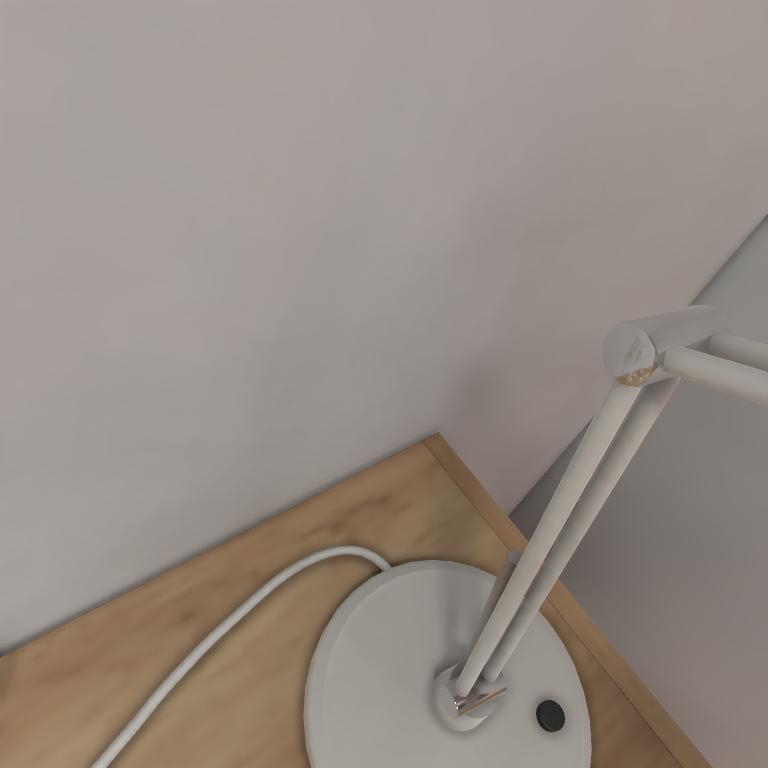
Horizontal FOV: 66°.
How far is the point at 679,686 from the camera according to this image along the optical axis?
0.909 meters

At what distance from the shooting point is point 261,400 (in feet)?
0.934

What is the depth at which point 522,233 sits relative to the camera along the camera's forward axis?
12.45 inches

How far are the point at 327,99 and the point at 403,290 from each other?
11.9 centimetres

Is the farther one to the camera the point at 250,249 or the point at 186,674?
the point at 186,674

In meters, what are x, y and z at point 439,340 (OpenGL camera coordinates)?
(0.033, 0.026, -0.354)

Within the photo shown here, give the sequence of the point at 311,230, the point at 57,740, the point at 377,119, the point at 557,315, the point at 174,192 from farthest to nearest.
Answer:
1. the point at 557,315
2. the point at 57,740
3. the point at 311,230
4. the point at 377,119
5. the point at 174,192

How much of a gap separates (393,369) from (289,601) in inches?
6.27

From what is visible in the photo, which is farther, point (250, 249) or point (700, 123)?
point (700, 123)

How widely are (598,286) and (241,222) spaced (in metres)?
0.334

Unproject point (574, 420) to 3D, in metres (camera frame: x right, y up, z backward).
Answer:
(0.258, -0.049, -0.798)

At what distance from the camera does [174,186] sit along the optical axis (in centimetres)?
17.0

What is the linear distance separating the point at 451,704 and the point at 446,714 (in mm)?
17

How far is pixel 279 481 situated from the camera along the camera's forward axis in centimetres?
36.8

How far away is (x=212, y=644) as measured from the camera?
0.338 metres

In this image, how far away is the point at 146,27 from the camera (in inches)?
5.32

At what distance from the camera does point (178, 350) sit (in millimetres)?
223

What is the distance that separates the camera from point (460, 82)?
207mm

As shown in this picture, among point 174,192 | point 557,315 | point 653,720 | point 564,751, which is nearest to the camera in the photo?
point 174,192

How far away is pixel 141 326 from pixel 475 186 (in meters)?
0.151

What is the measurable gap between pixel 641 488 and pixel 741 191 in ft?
1.542

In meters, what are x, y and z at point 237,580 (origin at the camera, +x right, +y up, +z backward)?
(-0.092, -0.123, -0.368)

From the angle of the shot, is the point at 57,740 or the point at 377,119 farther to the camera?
the point at 57,740
